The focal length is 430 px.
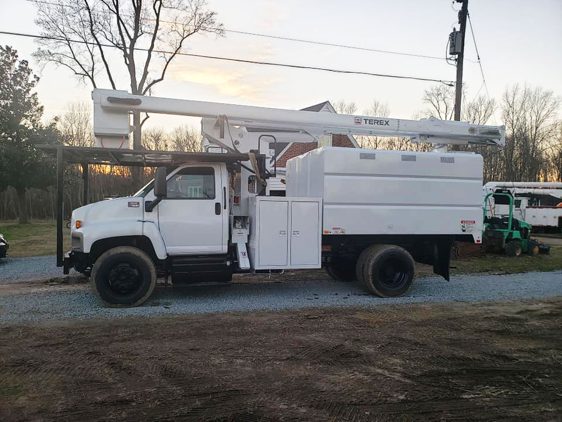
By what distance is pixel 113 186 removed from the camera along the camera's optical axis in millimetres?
35094

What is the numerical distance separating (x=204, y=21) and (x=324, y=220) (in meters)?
19.4

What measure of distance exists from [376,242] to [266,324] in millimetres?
3159

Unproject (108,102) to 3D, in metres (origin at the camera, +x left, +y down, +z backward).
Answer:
(3.02, -1.90, -7.54)

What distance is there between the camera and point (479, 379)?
4457 millimetres

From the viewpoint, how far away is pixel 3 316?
656 cm

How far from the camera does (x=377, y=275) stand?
8.26 metres

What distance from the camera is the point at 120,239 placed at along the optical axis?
24.3 feet

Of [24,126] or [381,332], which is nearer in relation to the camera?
[381,332]

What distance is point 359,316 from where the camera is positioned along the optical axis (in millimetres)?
6863

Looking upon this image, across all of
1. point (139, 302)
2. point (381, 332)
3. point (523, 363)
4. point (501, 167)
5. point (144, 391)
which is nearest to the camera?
point (144, 391)

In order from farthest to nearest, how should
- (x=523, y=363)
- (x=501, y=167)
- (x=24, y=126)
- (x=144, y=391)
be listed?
(x=501, y=167) → (x=24, y=126) → (x=523, y=363) → (x=144, y=391)

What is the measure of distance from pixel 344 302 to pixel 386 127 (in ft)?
12.2

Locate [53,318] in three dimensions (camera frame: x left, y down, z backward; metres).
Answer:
(3.43, 1.62, -6.51)

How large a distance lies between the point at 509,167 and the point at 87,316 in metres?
41.9

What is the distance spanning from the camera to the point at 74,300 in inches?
302

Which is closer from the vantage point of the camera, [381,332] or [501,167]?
[381,332]

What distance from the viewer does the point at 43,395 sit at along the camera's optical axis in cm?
393

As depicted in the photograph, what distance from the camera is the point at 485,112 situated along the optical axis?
127 ft

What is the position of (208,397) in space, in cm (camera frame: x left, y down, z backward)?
(66, 170, -395)

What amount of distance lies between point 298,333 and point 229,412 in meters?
2.37

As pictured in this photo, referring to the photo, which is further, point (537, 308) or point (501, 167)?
point (501, 167)

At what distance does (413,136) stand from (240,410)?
727 cm
